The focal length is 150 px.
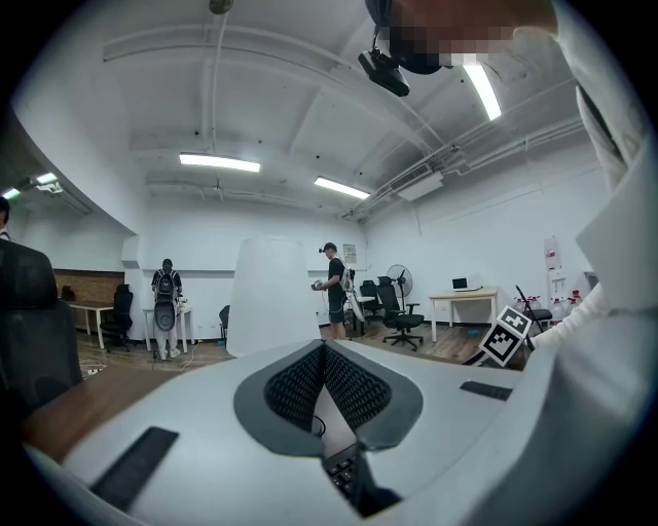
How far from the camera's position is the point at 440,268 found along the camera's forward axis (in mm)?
3010

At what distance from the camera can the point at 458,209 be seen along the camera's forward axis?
2632 mm

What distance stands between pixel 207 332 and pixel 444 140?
6355 mm

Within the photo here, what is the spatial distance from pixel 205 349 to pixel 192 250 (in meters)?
2.044

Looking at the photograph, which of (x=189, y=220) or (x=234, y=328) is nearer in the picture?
(x=234, y=328)

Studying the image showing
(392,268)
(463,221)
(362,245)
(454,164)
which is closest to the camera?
(454,164)

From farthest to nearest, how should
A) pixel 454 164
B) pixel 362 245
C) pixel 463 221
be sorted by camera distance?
1. pixel 362 245
2. pixel 463 221
3. pixel 454 164

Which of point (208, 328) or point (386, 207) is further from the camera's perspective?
point (386, 207)

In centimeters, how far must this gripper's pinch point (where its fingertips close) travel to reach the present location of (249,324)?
14.2

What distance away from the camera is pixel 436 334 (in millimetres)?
2462

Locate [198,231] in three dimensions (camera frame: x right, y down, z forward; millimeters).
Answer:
(-2791, -680, 2772)

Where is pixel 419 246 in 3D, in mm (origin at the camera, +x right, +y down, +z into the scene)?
(2264, -413, 3463)

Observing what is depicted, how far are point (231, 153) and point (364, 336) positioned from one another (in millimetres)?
4257

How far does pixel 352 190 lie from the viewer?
2942mm

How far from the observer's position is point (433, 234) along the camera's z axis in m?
3.154

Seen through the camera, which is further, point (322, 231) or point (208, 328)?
point (322, 231)

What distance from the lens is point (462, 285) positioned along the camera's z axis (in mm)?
2184

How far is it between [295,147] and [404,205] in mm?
3065

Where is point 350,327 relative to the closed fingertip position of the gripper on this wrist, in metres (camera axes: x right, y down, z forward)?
(0.570, 1.604, 3.678)

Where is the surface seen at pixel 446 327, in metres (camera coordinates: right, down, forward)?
(2.549, 1.382, 2.700)

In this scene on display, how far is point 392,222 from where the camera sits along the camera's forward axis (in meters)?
4.190

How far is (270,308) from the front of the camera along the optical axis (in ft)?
0.673

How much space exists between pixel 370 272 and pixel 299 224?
269.6 cm

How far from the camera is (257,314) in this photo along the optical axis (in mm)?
196

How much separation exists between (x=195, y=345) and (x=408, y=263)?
5228 millimetres

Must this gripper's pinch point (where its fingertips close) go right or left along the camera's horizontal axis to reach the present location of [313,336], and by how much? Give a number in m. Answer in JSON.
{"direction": "left", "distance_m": 0.031}

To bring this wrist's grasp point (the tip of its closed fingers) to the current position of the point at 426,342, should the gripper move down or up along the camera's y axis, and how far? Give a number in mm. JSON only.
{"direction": "down", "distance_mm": 1316}
